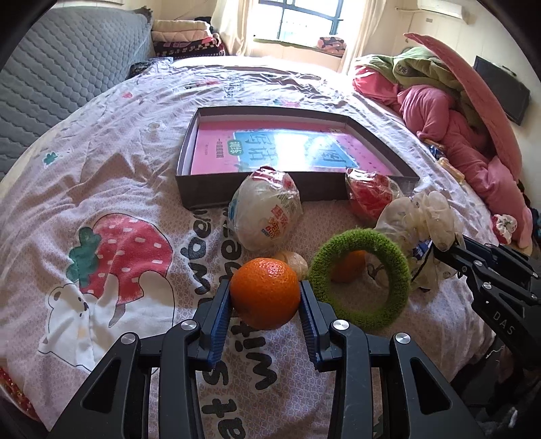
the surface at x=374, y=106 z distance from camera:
54.5cm.
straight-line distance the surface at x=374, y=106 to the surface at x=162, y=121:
64.4cm.
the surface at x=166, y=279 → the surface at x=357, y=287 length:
15.4cm.
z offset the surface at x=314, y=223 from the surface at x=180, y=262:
4.8cm.
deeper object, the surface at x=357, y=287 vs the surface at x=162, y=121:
The surface at x=162, y=121.
